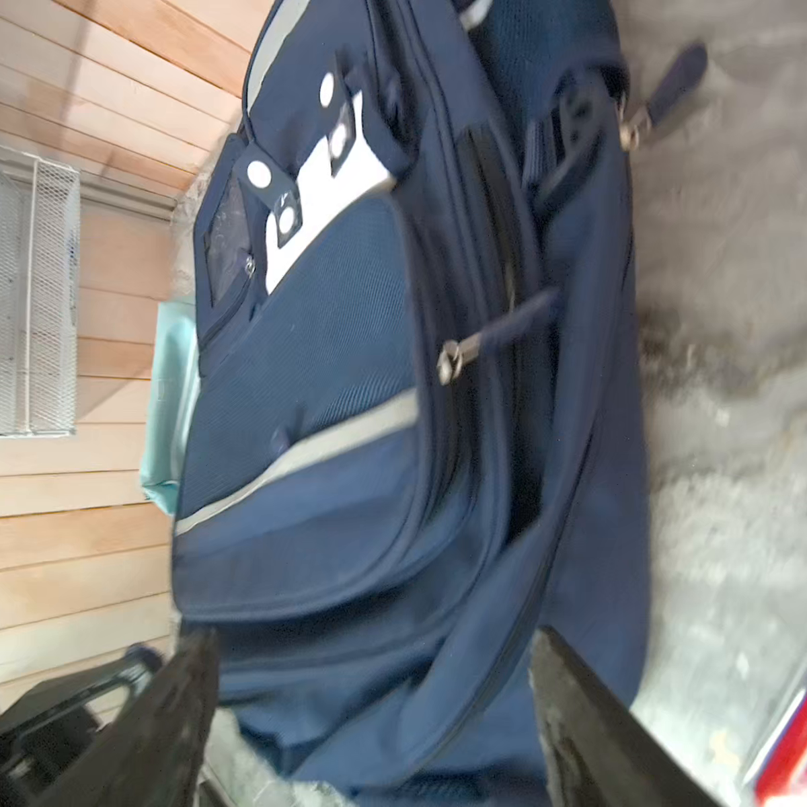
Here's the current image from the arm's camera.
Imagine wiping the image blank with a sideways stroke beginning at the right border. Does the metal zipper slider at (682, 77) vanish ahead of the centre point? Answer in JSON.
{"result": "yes"}
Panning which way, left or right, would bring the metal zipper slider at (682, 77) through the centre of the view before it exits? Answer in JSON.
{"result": "right"}
